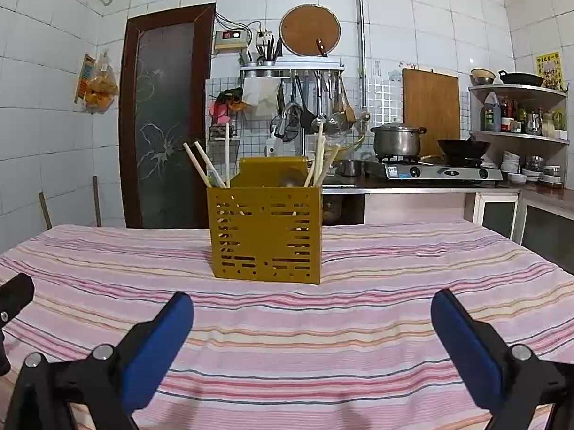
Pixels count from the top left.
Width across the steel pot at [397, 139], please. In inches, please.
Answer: about 6.5 inches
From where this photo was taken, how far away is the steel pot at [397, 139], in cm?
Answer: about 133.9 centimetres
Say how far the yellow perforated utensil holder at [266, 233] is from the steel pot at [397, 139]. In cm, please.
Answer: about 113.3 centimetres
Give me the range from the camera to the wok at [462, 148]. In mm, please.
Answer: about 1385 millimetres
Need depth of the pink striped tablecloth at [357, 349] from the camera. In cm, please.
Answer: about 24.1 centimetres
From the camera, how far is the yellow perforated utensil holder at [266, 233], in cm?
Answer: about 37.6 centimetres
